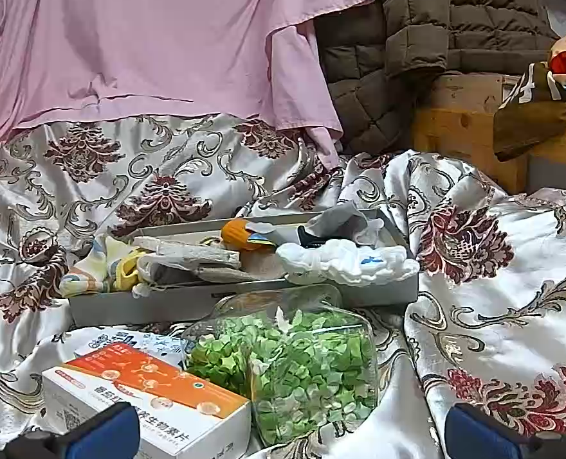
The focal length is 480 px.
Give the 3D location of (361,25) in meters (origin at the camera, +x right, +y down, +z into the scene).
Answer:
(0.168, -0.454, 0.979)

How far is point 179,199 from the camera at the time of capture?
0.78m

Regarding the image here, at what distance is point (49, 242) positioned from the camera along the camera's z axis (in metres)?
0.66

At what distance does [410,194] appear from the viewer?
2.257 ft

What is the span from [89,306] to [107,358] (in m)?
0.15

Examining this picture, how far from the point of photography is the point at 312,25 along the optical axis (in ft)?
3.32

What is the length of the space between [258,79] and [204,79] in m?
0.14

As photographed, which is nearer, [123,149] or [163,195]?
[163,195]

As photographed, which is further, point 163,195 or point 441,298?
point 163,195

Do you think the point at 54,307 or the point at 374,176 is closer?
the point at 54,307

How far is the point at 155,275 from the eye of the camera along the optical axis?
43.9cm

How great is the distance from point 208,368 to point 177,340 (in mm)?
71

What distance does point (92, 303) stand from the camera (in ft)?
1.49

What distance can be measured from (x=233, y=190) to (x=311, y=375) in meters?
0.55

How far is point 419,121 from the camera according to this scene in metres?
0.94

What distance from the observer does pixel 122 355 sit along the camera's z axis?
334mm

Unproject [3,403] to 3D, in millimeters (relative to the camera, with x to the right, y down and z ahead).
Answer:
(-223, 130, 311)

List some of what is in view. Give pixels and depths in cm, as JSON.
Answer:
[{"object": "grey tray", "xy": [142, 307], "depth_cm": 45.5}]
